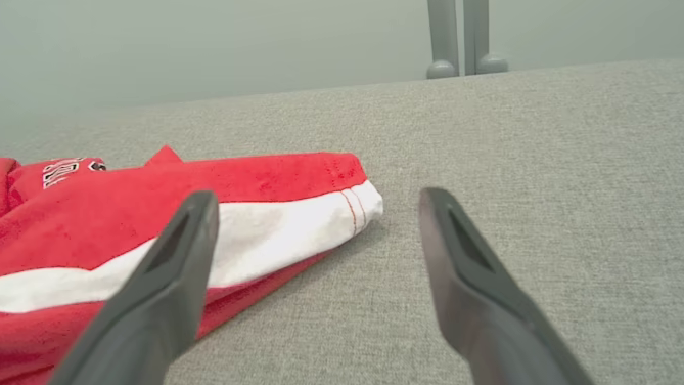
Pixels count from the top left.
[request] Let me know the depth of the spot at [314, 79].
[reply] 0.765 meters
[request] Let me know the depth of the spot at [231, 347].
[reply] 0.226 meters
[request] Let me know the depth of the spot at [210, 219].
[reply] 0.101 meters
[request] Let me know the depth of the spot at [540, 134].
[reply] 0.316 meters
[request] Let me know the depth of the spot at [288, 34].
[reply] 0.726 meters
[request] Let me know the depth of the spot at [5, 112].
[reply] 0.907 meters
